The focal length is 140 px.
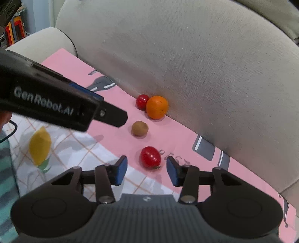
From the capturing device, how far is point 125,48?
26.8 cm

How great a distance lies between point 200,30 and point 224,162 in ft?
0.786

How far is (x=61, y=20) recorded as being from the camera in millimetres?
341

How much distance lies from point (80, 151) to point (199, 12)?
311mm

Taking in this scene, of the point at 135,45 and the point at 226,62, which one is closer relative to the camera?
the point at 226,62

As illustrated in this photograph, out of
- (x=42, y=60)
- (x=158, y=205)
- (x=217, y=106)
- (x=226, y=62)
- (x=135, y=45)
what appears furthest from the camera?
(x=42, y=60)

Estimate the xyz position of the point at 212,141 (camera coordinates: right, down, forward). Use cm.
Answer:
(12.9, 3.0, 25.3)

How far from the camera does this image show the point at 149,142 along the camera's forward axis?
9.22 inches

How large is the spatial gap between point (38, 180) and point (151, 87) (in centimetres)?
26.7

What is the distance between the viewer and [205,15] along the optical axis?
0.565 ft

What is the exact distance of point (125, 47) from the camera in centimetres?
26.7

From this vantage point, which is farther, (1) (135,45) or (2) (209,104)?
(1) (135,45)

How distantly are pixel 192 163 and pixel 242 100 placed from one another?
0.452 ft

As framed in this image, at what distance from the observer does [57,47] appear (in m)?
0.331

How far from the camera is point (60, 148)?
0.194 metres

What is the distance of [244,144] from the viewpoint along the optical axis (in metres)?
0.219

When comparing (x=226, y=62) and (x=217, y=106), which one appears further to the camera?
(x=217, y=106)

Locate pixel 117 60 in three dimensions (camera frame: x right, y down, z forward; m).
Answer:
(-0.062, -0.145, 0.290)

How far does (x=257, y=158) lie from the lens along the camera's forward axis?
21.1 centimetres

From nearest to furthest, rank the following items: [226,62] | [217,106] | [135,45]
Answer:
1. [226,62]
2. [217,106]
3. [135,45]

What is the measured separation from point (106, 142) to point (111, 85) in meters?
0.153

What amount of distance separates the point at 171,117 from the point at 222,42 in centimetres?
17.6

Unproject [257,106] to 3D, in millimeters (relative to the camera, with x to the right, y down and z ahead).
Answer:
(190, -33, 184)
